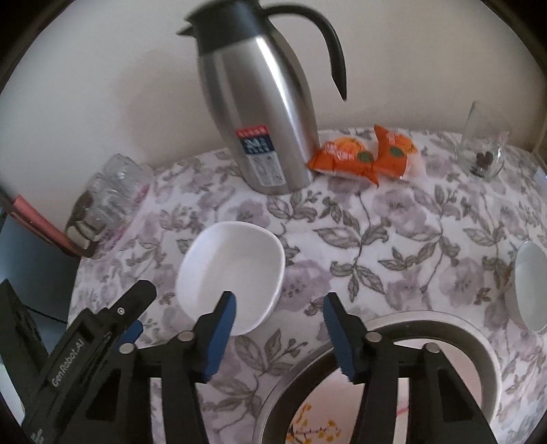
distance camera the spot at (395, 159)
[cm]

Looking through the camera, the spot at (395, 159) is about 23.2 cm away.

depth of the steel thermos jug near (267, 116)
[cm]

Measured from the camera, the steel thermos jug near (267, 116) is 19.4 cm away.

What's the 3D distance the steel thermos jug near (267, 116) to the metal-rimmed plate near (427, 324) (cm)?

The Euclidean distance from the steel thermos jug near (267, 116) to the metal-rimmed plate near (427, 324) measures 24.7 cm.

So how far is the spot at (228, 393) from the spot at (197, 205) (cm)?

The distance from the spot at (228, 393) to the spot at (197, 205) is 28.9 cm.

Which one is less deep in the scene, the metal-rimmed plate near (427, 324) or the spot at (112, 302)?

Comparing how far the metal-rimmed plate near (427, 324) and the spot at (112, 302) are from the camera, the nearer is the metal-rimmed plate near (427, 324).

